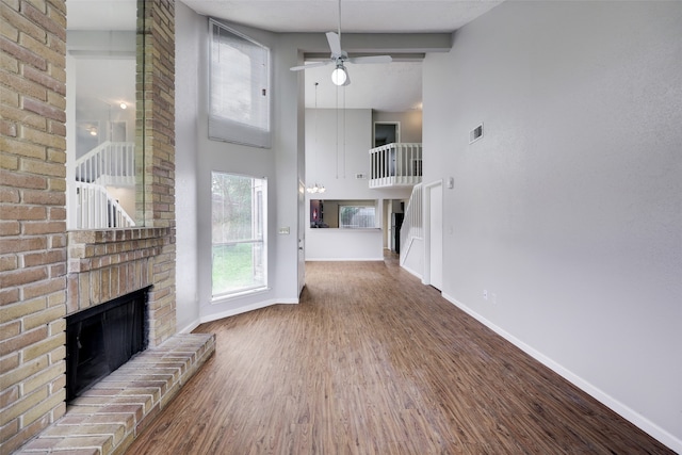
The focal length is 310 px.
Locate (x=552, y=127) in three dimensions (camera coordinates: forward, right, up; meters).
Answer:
(2.71, 1.83, 0.87)

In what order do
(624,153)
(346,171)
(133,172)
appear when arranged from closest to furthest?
(624,153)
(133,172)
(346,171)

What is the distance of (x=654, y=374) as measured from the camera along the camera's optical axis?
6.21ft

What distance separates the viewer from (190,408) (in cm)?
216

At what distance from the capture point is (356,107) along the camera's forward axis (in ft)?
32.9

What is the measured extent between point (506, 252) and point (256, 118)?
3.67 m

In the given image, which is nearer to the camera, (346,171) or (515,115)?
(515,115)

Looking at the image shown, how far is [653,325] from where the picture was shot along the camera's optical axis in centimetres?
190

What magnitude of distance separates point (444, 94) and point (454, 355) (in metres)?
4.05

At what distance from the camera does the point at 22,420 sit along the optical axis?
1.56 meters

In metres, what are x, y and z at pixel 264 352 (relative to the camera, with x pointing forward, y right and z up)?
(3.10, -0.75, -1.24)

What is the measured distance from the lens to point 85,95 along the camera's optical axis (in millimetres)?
2111

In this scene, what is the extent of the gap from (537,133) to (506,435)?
249 cm

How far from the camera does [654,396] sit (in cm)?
189

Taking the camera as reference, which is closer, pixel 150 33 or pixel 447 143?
pixel 150 33

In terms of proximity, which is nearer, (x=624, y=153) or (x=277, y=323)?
(x=624, y=153)

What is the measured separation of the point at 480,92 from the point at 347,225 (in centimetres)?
752

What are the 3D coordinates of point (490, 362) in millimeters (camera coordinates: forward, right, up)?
(2863, 1372, -1240)

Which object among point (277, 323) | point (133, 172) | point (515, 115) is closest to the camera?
point (133, 172)

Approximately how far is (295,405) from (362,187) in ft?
27.5

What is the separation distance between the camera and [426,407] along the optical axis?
7.16 ft

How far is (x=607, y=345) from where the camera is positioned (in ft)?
7.23

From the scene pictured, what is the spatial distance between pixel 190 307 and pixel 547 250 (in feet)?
12.3
